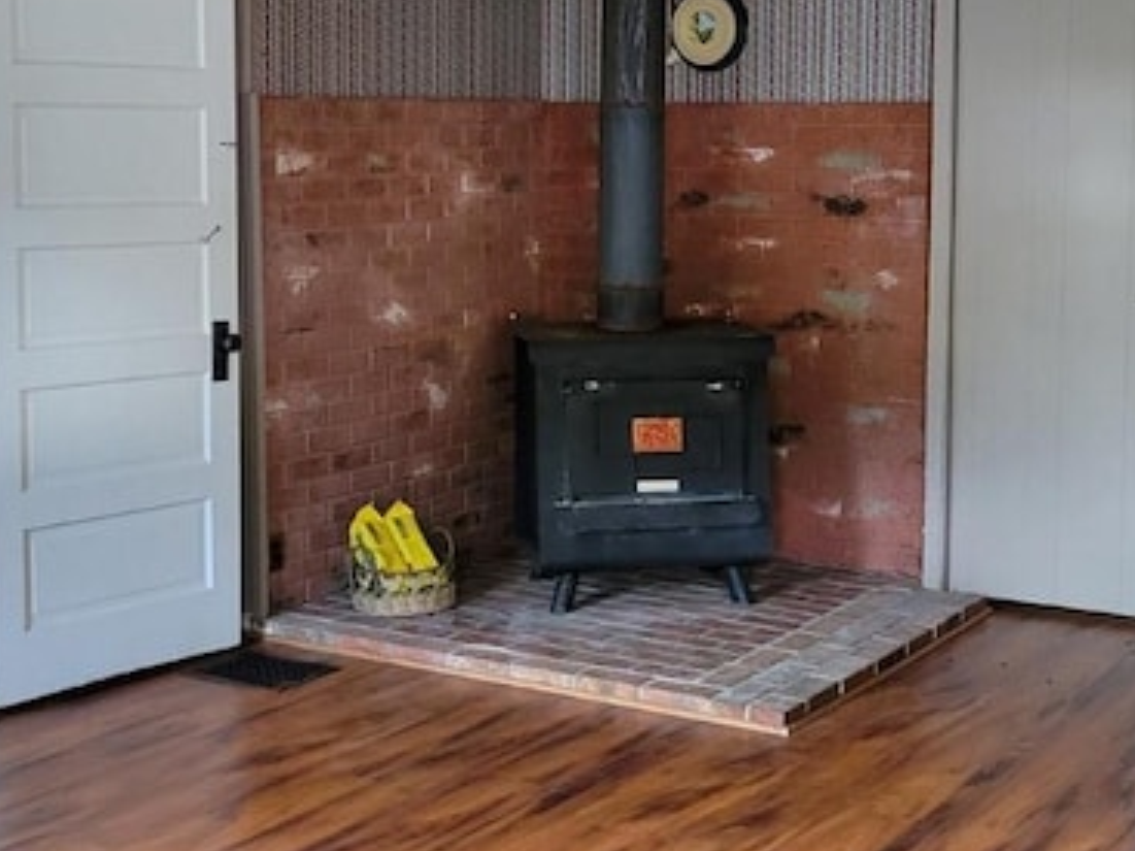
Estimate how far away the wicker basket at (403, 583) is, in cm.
569.5
